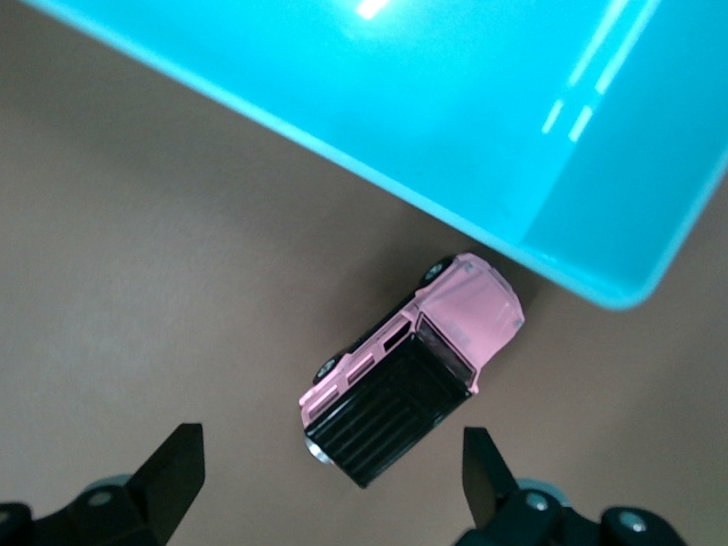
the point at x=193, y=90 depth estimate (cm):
23
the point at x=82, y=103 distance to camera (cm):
23
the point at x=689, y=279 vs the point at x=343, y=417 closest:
point at x=343, y=417
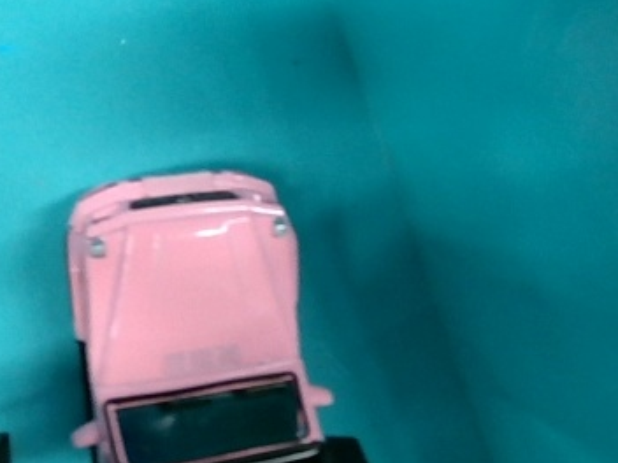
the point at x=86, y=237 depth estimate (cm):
14
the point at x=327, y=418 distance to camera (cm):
20
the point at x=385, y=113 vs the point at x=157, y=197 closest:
point at x=157, y=197
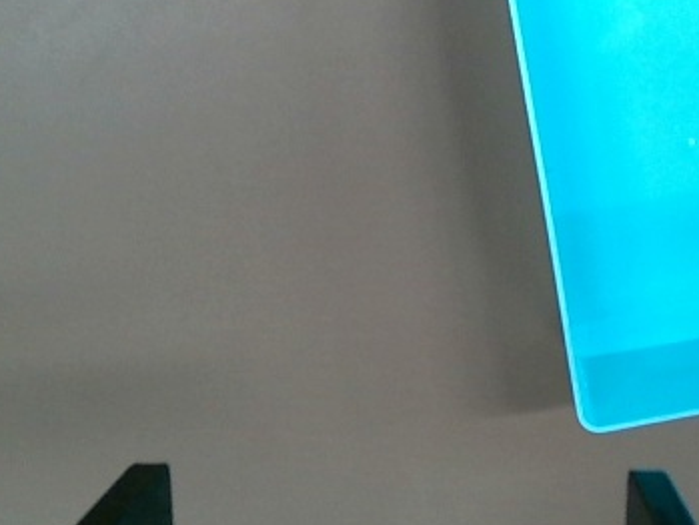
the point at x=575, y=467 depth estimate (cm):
61
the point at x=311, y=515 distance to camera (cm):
65
